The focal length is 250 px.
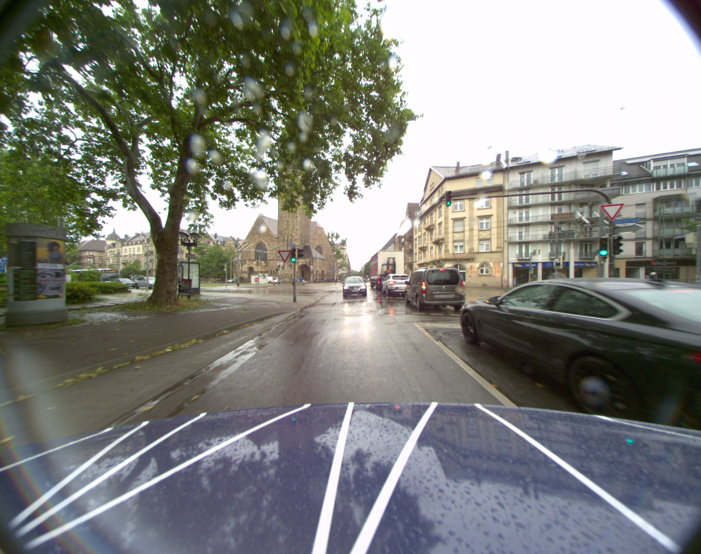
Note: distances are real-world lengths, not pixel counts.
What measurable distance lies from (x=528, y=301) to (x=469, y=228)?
41.8m

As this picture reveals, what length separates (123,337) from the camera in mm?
6299

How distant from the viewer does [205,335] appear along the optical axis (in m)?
6.50

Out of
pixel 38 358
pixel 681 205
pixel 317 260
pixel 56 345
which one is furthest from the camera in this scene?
pixel 317 260

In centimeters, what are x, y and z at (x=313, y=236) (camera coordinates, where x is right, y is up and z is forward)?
(-1216, 1400, 7892)

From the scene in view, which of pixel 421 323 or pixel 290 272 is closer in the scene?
pixel 421 323

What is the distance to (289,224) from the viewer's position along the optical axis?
70.2m

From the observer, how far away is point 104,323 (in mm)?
8032

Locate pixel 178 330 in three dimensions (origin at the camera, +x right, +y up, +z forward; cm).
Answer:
(-498, -146, 705)

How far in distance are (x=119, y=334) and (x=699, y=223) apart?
59.9 m

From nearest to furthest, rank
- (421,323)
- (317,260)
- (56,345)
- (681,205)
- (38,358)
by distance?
(38,358) < (56,345) < (421,323) < (681,205) < (317,260)

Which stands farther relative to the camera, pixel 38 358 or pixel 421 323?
pixel 421 323

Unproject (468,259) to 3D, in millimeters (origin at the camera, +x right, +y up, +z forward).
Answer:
(19275, 3442, 40754)

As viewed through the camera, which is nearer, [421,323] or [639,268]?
[421,323]

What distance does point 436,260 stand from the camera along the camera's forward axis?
44.8 meters

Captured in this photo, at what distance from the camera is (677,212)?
1295 inches

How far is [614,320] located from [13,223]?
48.2m

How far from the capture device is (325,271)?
237 feet

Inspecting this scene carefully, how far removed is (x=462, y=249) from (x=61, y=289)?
44.5 metres

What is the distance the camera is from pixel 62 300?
726 centimetres

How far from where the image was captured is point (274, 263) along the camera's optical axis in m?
72.7

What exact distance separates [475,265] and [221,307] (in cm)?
3914

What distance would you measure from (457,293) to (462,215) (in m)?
36.8
